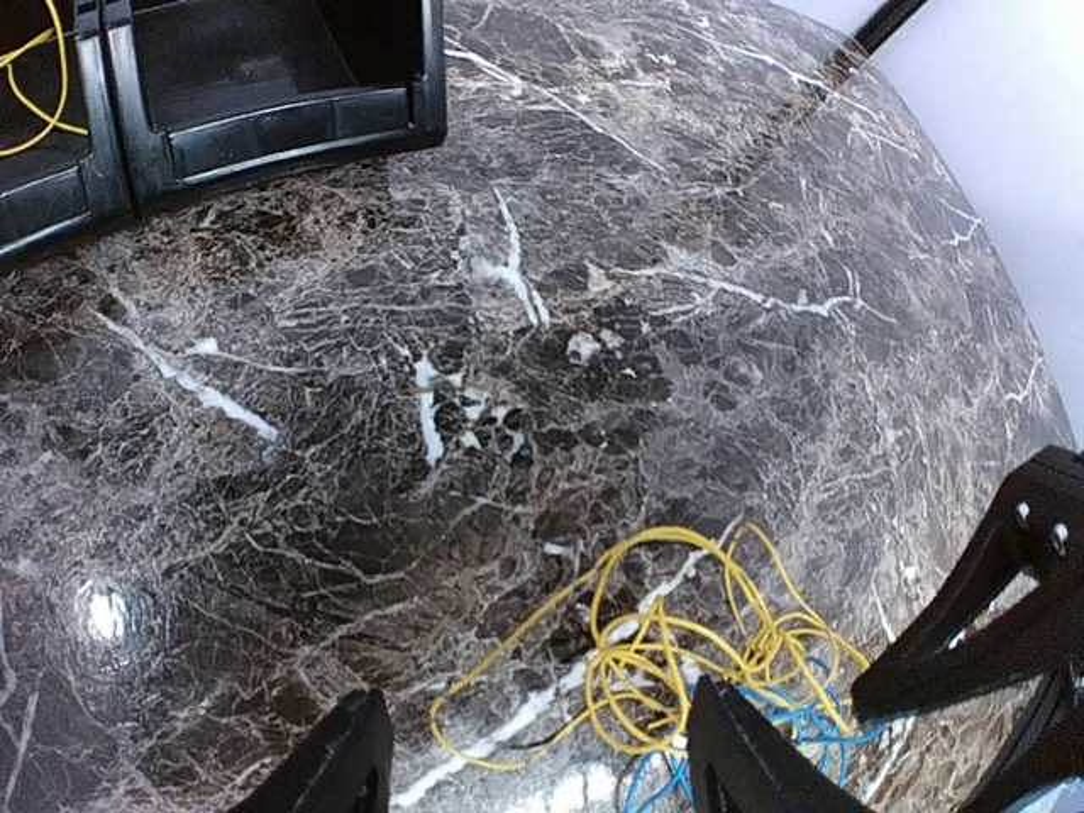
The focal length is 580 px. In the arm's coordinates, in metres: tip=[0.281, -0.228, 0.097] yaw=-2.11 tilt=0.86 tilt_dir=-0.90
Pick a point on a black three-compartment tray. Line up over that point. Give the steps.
Black three-compartment tray: at (200, 97)
Where the gripper would land: (433, 676)
Error right in the image ~ -0.124 m
Error up in the image ~ 0.225 m
Image right, in the arm's axes = (cos(yaw), sin(yaw)) = (cos(-2.11), sin(-2.11)) = (-0.513, -0.858)
Image up, in the arm's axes = (-sin(yaw), cos(yaw)) = (0.858, -0.513)
Move = error right * image right + error up * image up = -0.124 * (-0.513, -0.858) + 0.225 * (0.858, -0.513) = (0.257, -0.009) m
Target = tip + move = (0.281, -0.228) + (0.257, -0.009) = (0.538, -0.237) m
Distance to move = sqrt(0.257**2 + (-0.009)**2) = 0.257 m
Lined up before the move (within 0.02 m)? 0.257 >= 0.02, so no
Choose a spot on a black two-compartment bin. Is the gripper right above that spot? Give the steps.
Black two-compartment bin: at (239, 92)
Where the gripper would land: (433, 676)
Error right in the image ~ -0.107 m
Error up in the image ~ 0.231 m
Image right, in the arm's axes = (cos(yaw), sin(yaw)) = (cos(-2.11), sin(-2.11)) = (-0.513, -0.858)
Image up, in the arm's axes = (-sin(yaw), cos(yaw)) = (0.858, -0.513)
Move = error right * image right + error up * image up = -0.107 * (-0.513, -0.858) + 0.231 * (0.858, -0.513) = (0.253, -0.027) m
Target = tip + move = (0.281, -0.228) + (0.253, -0.027) = (0.534, -0.255) m
Distance to move = sqrt(0.253**2 + (-0.027)**2) = 0.254 m
Lined up (within 0.02 m)? 0.254 >= 0.02, so no
